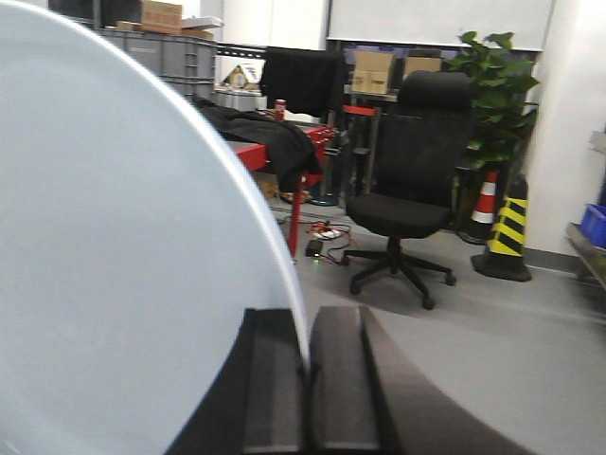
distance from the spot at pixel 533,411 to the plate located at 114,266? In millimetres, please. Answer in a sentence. The plate located at 114,266 lies at a distance from the spot at pixel 533,411 of about 1937 mm.
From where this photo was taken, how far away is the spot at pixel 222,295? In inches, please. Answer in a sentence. The camera sees the spot at pixel 222,295 at a depth of 5.1 in.
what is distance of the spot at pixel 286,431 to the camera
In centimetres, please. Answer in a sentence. The spot at pixel 286,431 is at a depth of 7.7 cm.
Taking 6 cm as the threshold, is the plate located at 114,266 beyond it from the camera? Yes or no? Yes
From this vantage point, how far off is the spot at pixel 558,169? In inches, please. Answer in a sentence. The camera is separated from the spot at pixel 558,169 by 113.8 in.
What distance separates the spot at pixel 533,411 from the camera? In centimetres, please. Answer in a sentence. The range from the camera to the spot at pixel 533,411 is 170.7 cm.
